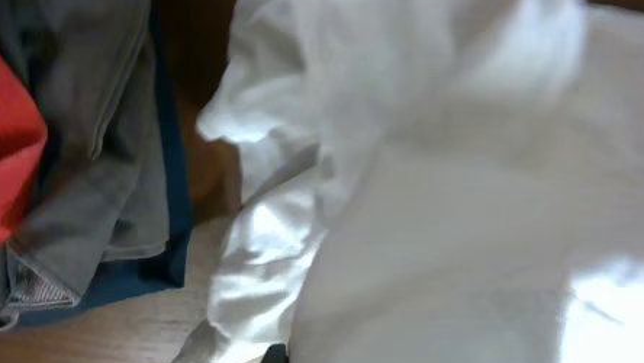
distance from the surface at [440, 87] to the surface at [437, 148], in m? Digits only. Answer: 0.025
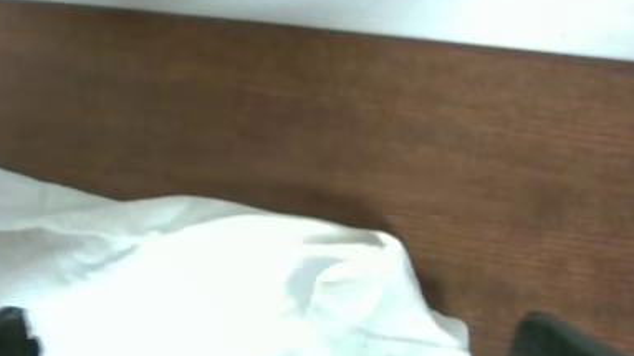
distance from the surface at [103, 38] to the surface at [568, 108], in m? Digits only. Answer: 0.225
